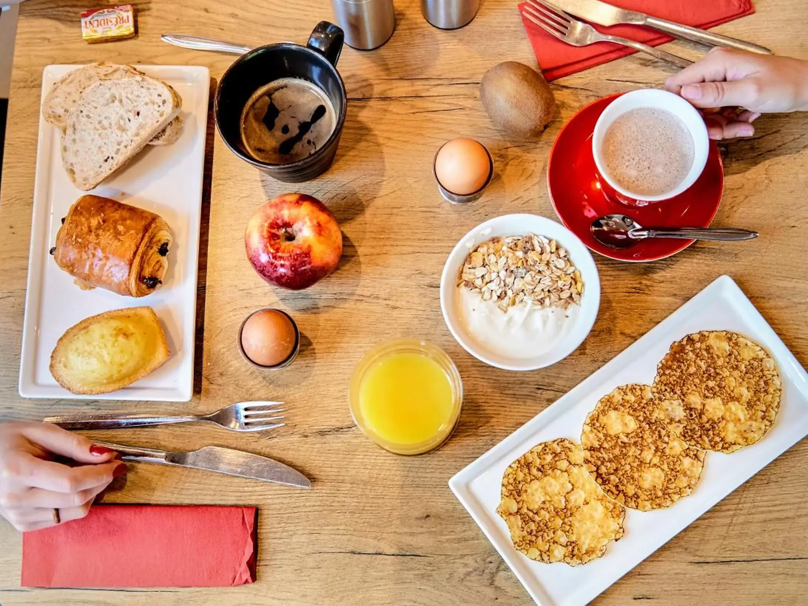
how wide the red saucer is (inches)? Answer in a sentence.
The red saucer is roughly 5.7 inches across.
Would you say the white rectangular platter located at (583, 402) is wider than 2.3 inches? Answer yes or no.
yes
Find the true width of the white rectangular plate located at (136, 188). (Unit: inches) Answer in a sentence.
The real-world width of the white rectangular plate located at (136, 188) is close to 5.6 inches.
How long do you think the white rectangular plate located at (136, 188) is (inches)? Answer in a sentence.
Along its longest axis, the white rectangular plate located at (136, 188) measures 11.2 inches.
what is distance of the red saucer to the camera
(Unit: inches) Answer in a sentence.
The scene depth at the red saucer is 29.7 inches.
